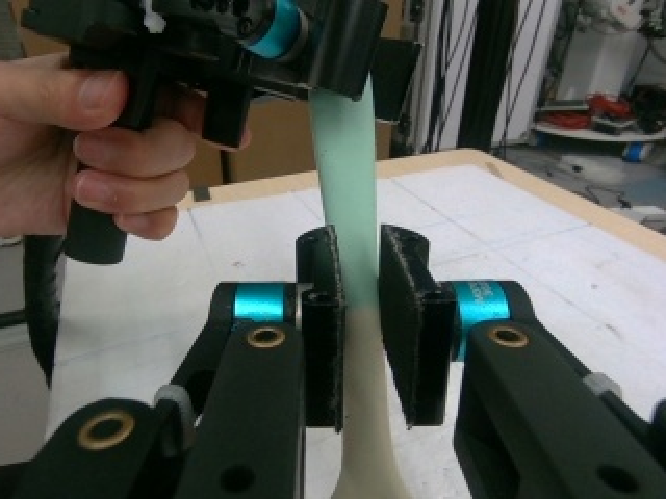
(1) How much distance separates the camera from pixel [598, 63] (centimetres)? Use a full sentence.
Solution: Relative to the camera, pixel [598, 63] sits at a depth of 263.6 cm.
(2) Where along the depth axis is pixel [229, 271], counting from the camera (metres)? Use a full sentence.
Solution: In camera coordinates, pixel [229, 271] has a depth of 0.394 m.
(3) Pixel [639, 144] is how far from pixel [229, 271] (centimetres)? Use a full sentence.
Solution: Measured in 3D, the distance from pixel [229, 271] to pixel [639, 144] is 279.8 cm.
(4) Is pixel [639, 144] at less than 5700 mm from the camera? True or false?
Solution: true
